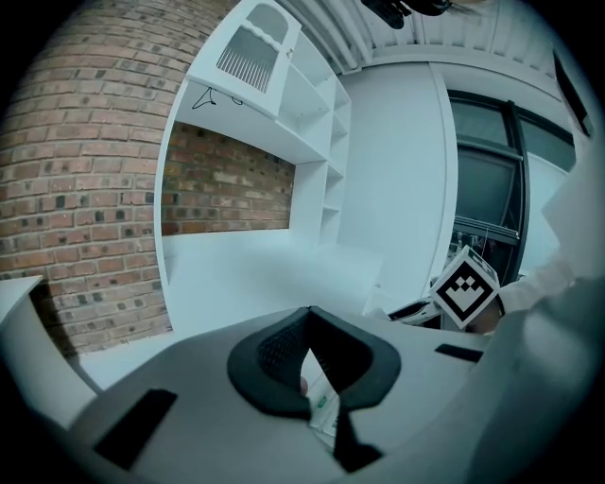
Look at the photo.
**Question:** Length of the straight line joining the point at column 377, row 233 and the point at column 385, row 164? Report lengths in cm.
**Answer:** 56.5

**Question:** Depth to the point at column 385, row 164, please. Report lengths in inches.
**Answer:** 38.2

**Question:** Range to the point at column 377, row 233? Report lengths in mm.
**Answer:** 1075

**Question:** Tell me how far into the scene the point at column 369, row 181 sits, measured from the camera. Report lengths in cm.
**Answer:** 105.7

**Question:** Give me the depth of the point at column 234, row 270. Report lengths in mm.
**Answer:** 401

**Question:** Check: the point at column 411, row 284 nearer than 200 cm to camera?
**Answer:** Yes.

